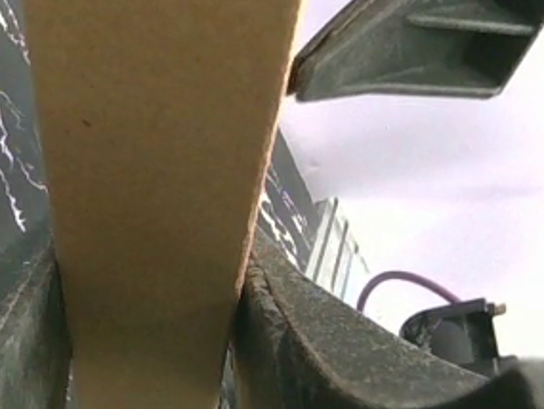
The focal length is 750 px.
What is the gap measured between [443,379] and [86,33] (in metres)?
0.049

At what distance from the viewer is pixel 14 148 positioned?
33.1 cm

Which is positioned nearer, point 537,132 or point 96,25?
point 96,25

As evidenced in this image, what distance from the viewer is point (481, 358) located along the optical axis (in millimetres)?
492

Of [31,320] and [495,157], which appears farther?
[495,157]

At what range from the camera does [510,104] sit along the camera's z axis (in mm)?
728

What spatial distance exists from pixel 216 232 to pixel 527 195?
71.3cm

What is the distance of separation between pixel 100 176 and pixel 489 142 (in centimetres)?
69.5

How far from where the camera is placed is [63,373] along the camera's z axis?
0.431 ft

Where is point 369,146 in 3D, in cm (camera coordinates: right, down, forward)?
(9.5, -5.9, 77.0)

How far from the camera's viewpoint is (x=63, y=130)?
0.290ft

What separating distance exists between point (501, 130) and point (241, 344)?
66.3cm

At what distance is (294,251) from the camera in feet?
2.153

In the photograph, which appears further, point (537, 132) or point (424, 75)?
point (537, 132)

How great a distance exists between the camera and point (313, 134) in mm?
769

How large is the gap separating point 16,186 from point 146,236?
24.2 centimetres

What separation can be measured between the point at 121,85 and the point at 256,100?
0.015 meters

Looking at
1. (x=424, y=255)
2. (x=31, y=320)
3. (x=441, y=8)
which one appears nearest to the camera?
(x=31, y=320)

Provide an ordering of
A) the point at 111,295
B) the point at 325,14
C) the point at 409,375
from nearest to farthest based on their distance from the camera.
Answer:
1. the point at 409,375
2. the point at 111,295
3. the point at 325,14

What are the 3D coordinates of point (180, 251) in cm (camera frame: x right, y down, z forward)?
(-1.3, 0.7, 10.7)

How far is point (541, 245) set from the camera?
31.31 inches

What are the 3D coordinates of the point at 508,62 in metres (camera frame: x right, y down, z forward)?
(0.072, -0.044, 0.240)

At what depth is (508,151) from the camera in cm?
75.0
